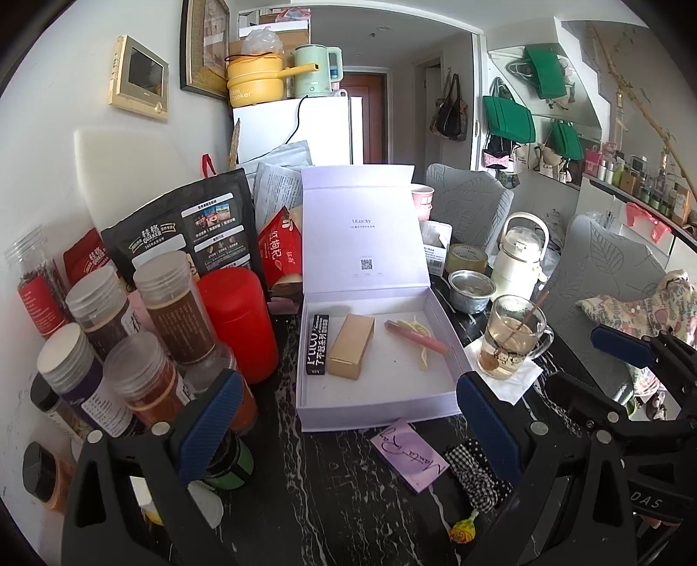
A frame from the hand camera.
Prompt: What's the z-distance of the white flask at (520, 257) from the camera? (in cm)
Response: 41.3 cm

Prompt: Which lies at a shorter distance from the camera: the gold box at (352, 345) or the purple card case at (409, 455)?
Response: The purple card case

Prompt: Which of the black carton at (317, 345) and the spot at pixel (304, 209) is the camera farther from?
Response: The spot at pixel (304, 209)

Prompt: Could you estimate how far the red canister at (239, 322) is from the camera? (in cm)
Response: 30.2 cm

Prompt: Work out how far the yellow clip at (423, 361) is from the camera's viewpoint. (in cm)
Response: 37.1 cm

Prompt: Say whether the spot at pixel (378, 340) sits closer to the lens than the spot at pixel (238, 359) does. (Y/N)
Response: N

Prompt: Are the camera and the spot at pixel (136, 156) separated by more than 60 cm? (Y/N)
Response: N

